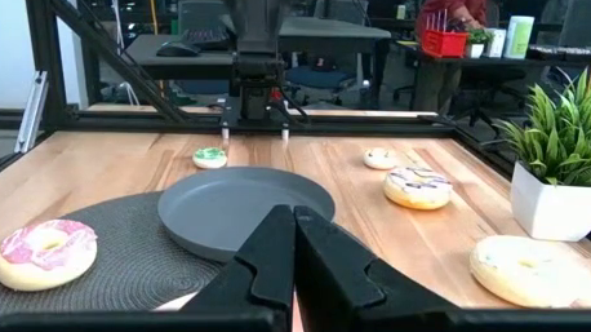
[request] For this image, determine the depth of pixel (124, 286). Give it in meters. Roughly is fine. Digits only.
[reply] 0.35
[request] What's the distance to pixel (216, 76) from the camera position? Give it in meters. Roughly is fine. Digits only.
[reply] 1.10
[request] Guess how far pixel (146, 256) is from the lens. Give it in meters. Roughly is fine. Digits only.
[reply] 0.39
[request] What's the depth to pixel (332, 124)? Give it in meters. Roughly is fine. Digits only.
[reply] 0.80
